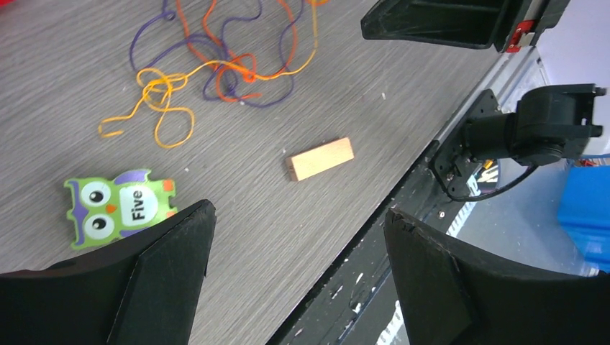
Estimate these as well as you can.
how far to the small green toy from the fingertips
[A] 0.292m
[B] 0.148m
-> [B]
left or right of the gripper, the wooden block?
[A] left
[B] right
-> [B]
